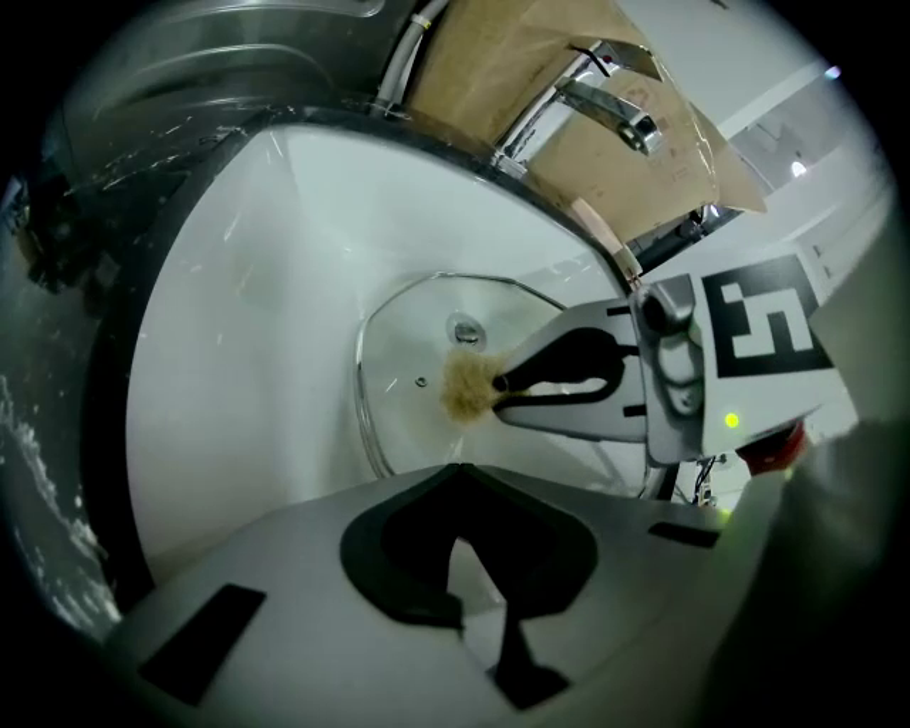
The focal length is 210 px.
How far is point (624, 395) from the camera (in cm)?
10.1
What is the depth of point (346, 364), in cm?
14.2
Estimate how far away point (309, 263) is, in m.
0.135
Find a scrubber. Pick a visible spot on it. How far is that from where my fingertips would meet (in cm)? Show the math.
Where the fingertips would meet: at (470, 461), depth ≈ 11.0 cm
Scrubber: at (462, 388), depth ≈ 15.0 cm
Forward = object depth - fingertip depth = 15.0 - 11.0 = 4.0 cm
Right of the fingertips ≈ -0.3 cm
Down from the fingertips ≈ -3.5 cm
Straight-line distance = sqrt(forward^2 + right^2 + down^2) = sqrt(4.0^2 + (-0.3)^2 + (-3.5)^2) = 5.3 cm
